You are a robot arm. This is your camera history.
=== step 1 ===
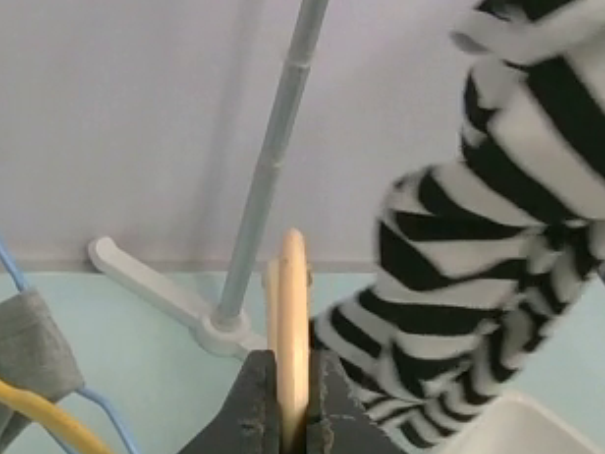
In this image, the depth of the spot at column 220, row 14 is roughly 30 inches.
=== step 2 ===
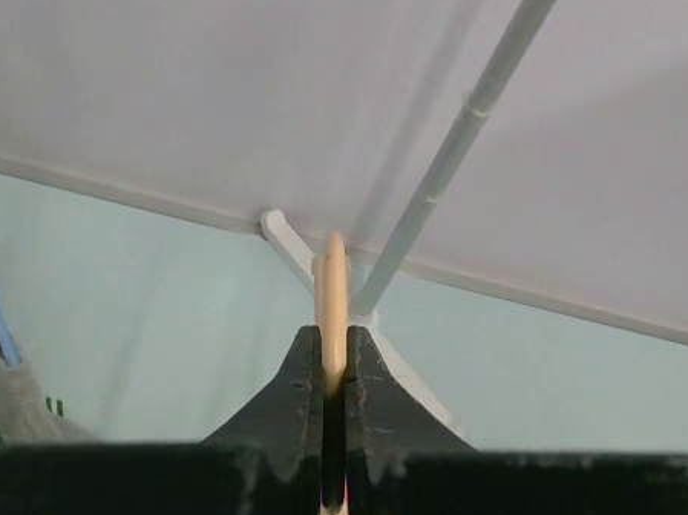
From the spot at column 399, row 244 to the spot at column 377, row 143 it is 6 inches.
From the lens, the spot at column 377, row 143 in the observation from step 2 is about 27 inches away.
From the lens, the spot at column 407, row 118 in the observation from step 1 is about 36 inches away.
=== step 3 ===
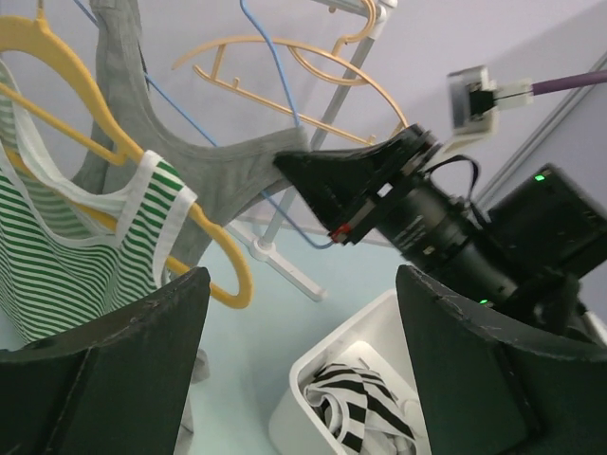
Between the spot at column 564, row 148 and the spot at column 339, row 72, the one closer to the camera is the spot at column 339, row 72.
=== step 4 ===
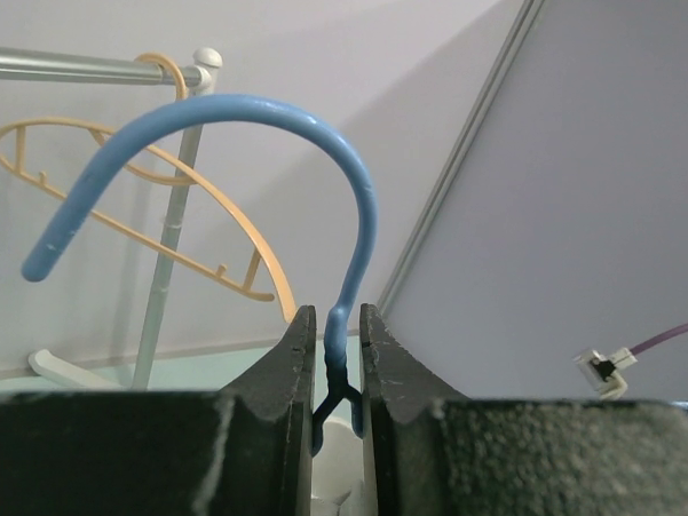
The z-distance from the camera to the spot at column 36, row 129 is 22 inches.
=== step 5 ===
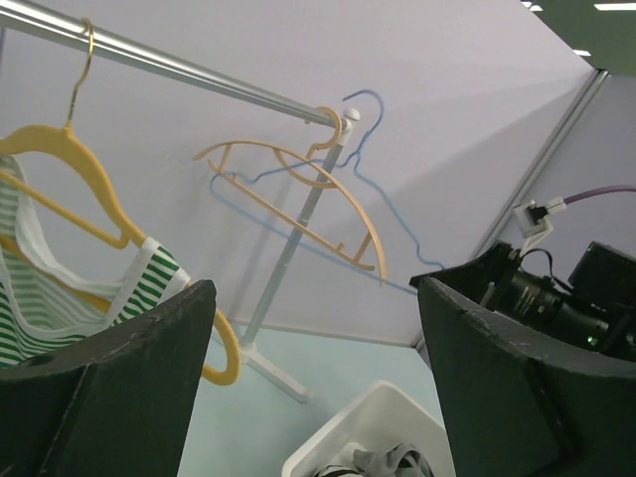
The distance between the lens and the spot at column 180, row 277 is 13 inches.
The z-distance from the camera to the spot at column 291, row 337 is 40 inches.
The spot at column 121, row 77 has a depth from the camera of 26 inches.
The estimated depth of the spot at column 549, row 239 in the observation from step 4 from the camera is 35 inches.
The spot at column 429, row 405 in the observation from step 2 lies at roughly 27 inches from the camera.
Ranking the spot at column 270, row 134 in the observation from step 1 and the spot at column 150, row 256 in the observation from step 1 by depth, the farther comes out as the spot at column 150, row 256 in the observation from step 1.
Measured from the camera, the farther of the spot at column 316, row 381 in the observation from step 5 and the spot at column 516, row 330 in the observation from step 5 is the spot at column 316, row 381 in the observation from step 5.
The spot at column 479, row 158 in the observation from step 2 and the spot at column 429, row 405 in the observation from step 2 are 12 inches apart.
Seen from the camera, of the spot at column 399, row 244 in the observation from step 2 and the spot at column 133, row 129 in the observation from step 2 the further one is the spot at column 133, row 129 in the observation from step 2.
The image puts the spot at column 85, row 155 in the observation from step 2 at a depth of 29 inches.
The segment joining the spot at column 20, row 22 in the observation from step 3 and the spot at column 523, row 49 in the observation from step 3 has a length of 36 inches.
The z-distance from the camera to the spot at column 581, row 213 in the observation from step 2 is 30 inches.
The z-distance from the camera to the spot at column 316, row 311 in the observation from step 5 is 43 inches.
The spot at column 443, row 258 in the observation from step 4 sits 43 inches from the camera.
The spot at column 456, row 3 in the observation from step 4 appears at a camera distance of 32 inches.
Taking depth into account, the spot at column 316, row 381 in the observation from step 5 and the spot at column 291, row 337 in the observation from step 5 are 6 inches apart.
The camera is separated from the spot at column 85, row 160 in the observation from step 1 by 32 inches.
